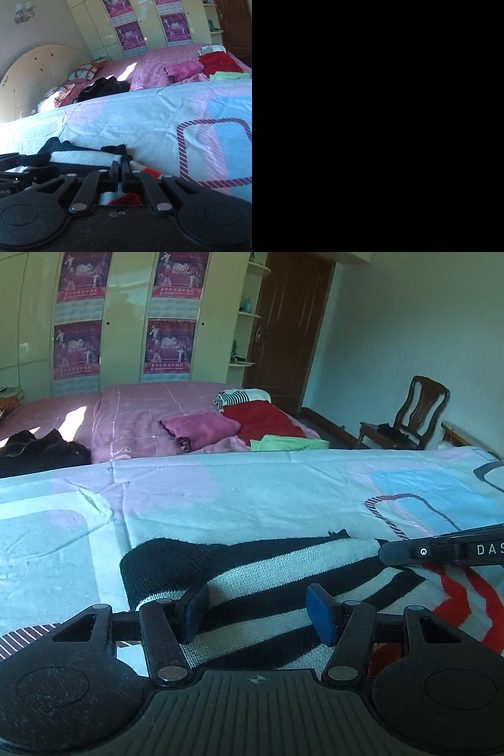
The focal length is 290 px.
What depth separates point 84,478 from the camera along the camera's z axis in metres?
0.26

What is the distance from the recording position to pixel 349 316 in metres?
2.61

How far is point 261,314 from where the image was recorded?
260.1 centimetres

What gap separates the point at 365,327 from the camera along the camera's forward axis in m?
2.45

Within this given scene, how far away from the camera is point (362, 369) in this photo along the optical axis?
8.628 ft

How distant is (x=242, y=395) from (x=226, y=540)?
1267mm

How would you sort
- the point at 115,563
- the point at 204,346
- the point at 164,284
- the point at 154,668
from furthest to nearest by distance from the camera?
1. the point at 204,346
2. the point at 164,284
3. the point at 115,563
4. the point at 154,668

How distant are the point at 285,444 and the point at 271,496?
2.446 ft

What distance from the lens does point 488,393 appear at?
149.8cm

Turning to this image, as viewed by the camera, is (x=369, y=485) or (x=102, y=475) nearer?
(x=102, y=475)

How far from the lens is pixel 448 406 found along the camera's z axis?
1866mm

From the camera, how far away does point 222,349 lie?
225.7 centimetres

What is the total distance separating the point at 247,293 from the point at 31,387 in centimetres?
215.1

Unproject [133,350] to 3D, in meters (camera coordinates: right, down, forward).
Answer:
(-0.934, -1.228, 1.932)

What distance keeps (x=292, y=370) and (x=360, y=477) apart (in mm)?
3225

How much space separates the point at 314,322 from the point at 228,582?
3583 mm

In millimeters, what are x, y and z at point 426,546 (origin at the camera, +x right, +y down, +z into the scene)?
(133, 30, 190)

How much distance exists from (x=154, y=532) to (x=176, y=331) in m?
2.34

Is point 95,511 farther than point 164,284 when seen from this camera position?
No

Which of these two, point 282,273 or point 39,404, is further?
point 282,273

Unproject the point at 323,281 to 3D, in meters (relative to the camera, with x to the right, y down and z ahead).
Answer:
(0.808, -2.604, 2.567)

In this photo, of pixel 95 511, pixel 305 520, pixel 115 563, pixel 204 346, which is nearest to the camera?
pixel 115 563

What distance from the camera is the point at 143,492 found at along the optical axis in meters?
0.26
